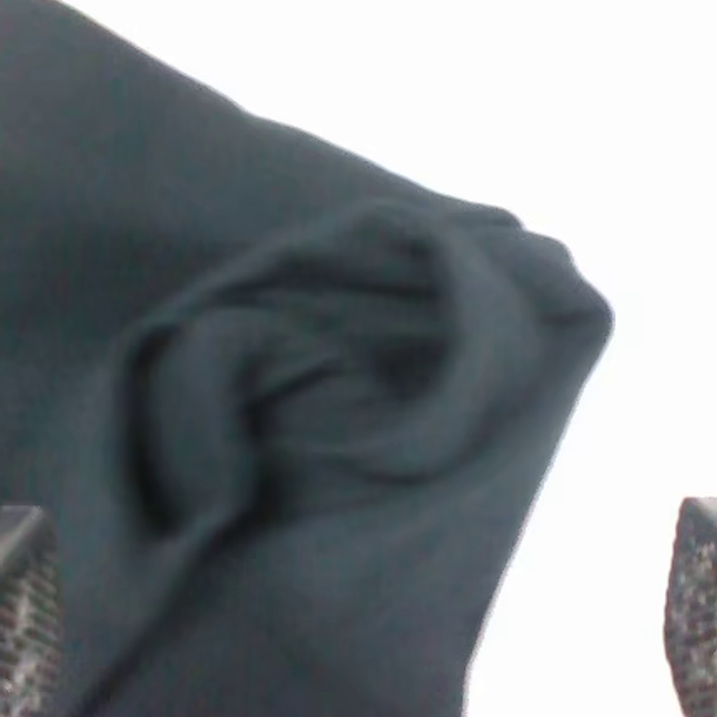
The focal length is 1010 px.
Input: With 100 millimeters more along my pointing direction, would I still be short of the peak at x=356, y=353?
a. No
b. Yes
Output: b
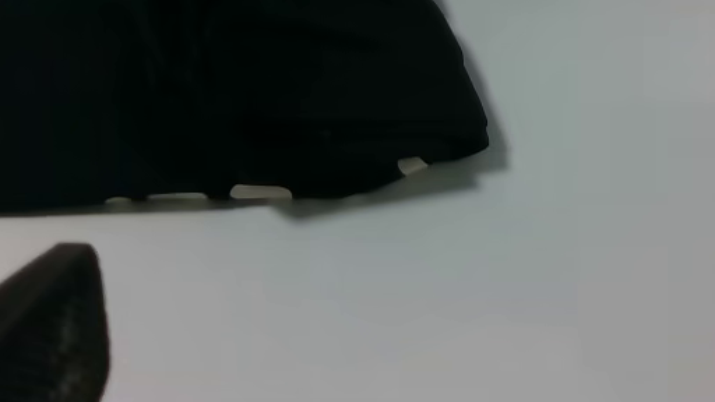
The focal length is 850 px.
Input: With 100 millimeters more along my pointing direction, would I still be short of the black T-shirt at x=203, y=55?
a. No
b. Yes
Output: b
